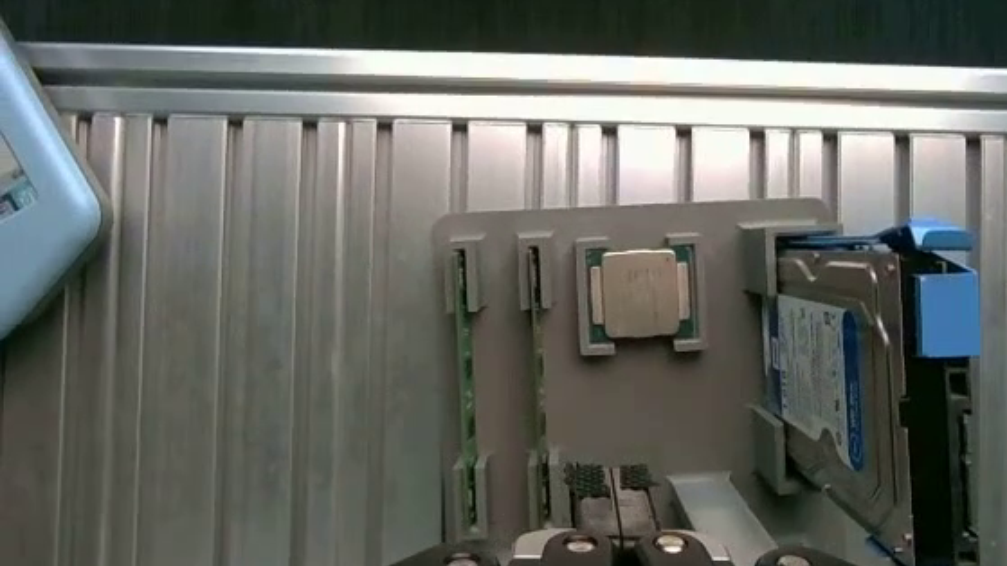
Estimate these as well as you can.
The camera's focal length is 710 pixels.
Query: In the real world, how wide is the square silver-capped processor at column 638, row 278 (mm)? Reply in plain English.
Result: The real width of the square silver-capped processor at column 638, row 278 is roughly 38 mm.
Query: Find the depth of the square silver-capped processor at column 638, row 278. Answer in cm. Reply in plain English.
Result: The range from the camera to the square silver-capped processor at column 638, row 278 is 35.4 cm.
